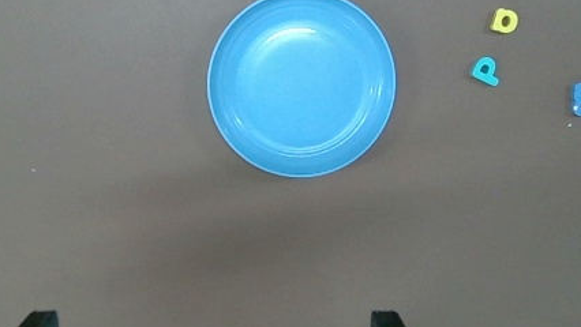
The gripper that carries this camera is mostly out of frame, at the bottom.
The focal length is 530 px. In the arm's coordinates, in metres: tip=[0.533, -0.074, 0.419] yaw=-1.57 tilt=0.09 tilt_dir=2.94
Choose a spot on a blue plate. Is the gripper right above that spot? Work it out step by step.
Blue plate: at (302, 82)
Going straight down, the gripper lands at: (247, 111)
Offset right in the picture ≈ 0.060 m
Offset up in the picture ≈ 0.031 m
Picture right, in the arm's axes = (cos(yaw), sin(yaw)) = (cos(-1.57), sin(-1.57)) = (0.001, -1.000)
Picture up, in the arm's axes = (-sin(yaw), cos(yaw)) = (1.000, 0.001)
Move = offset right * picture right + offset up * picture up = 0.060 * (0.001, -1.000) + 0.031 * (1.000, 0.001) = (0.031, -0.060) m
Goal = tip + move = (0.533, -0.074) + (0.031, -0.060) = (0.564, -0.134) m
Distance to move = sqrt(0.031^2 + (-0.060)^2) = 0.068 m
Lined up (within 0.02 m)? 0.068 >= 0.02, so no
